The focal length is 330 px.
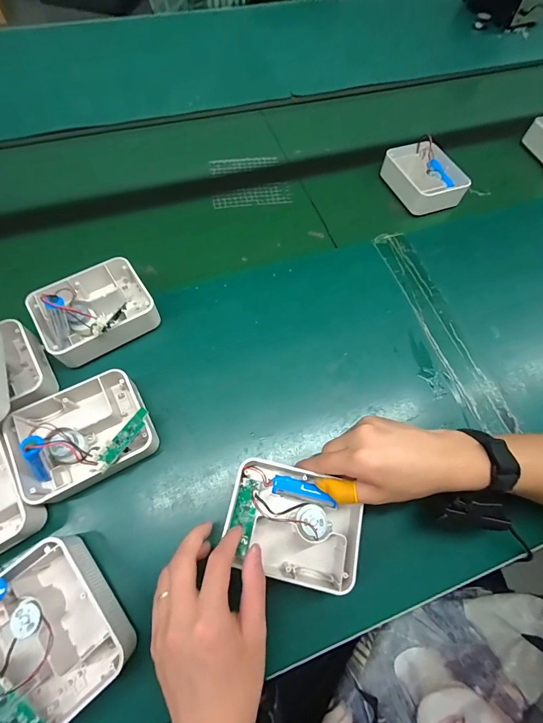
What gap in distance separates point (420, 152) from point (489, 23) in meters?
0.625

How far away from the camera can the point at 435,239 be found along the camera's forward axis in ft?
1.743

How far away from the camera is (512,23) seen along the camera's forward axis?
821mm

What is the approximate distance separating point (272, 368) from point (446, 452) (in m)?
0.214

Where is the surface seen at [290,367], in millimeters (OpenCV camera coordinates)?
(25, 8, 429)

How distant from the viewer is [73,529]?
0.342 meters

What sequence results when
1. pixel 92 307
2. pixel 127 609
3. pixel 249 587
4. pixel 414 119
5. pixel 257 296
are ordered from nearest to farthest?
1. pixel 249 587
2. pixel 127 609
3. pixel 92 307
4. pixel 257 296
5. pixel 414 119

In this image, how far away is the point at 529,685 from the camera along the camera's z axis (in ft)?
0.896

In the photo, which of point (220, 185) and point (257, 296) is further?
point (220, 185)

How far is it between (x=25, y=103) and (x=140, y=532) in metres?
0.869

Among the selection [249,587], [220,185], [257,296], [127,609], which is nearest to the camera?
[249,587]

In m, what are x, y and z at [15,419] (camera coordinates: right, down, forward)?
(-0.262, 0.060, 0.342)

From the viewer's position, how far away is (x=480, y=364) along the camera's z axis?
0.442 metres

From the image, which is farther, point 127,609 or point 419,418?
point 419,418

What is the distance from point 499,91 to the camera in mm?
886

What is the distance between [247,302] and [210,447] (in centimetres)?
20.0

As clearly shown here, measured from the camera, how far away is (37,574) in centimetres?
31.8

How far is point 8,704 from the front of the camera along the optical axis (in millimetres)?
256

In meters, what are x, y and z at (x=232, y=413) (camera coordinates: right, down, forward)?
(-0.047, 0.063, 0.404)

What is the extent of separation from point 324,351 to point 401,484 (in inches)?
7.68

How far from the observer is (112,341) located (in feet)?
1.310

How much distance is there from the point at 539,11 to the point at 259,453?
1.246 metres

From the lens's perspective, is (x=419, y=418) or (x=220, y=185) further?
(x=220, y=185)
